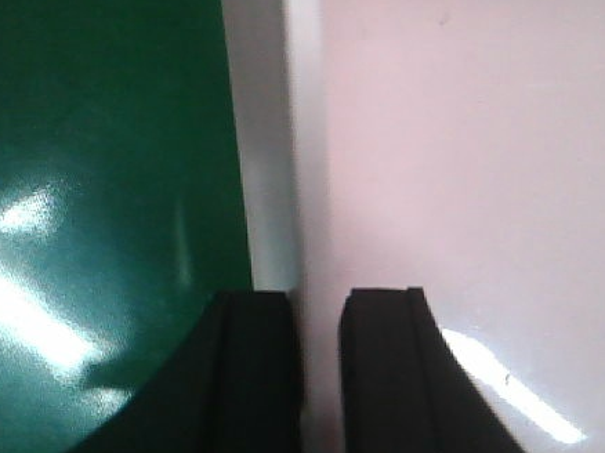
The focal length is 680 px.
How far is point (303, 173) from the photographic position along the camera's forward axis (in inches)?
3.98

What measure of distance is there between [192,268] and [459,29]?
118 mm

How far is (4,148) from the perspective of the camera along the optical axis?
240mm

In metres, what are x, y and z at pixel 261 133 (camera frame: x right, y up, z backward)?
(-0.010, 0.022, -0.163)

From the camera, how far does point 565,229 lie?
0.716ft

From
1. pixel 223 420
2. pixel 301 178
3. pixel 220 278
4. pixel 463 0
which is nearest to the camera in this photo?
pixel 223 420

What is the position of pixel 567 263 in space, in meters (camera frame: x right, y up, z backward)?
(0.084, -0.012, -0.219)

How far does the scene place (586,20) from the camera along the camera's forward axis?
21.4cm

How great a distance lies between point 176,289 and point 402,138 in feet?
0.302

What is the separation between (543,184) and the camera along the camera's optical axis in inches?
8.56

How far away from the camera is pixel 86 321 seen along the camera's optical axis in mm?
237

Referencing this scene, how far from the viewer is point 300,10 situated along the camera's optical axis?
8.8 cm

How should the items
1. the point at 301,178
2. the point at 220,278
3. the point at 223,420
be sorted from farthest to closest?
1. the point at 220,278
2. the point at 301,178
3. the point at 223,420

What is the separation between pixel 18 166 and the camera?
0.240 meters

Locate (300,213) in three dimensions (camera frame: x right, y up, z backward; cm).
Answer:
(0.0, 0.2, -10.2)

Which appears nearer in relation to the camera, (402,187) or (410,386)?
(410,386)

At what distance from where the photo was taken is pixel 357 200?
0.211 metres

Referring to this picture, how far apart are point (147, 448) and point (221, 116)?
17.0 centimetres

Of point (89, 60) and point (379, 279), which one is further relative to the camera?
point (89, 60)

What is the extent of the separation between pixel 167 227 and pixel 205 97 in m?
0.047

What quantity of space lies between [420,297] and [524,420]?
132 millimetres

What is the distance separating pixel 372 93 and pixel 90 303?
0.119m

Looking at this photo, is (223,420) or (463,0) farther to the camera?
(463,0)
